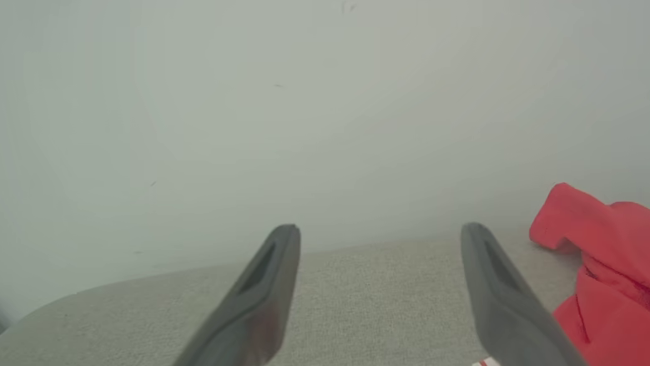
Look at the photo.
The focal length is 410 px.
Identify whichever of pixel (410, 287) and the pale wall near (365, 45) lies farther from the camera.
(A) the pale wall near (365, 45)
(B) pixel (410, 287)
A
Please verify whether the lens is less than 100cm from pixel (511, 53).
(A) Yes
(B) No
A
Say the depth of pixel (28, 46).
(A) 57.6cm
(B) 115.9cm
A
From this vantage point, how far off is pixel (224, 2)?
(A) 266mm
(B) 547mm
B
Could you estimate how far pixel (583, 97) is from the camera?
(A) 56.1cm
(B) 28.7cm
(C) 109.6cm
A
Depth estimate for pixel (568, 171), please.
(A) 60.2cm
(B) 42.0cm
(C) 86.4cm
A
